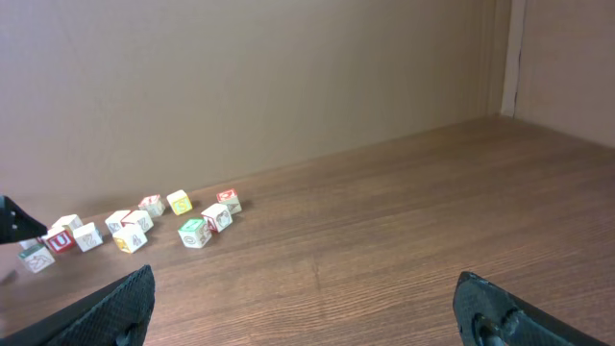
Query: gripper aperture needed for the tree cube at pixel (216,214)?
1. 3.4 cm 2. 6.2 cm
Result: 1.
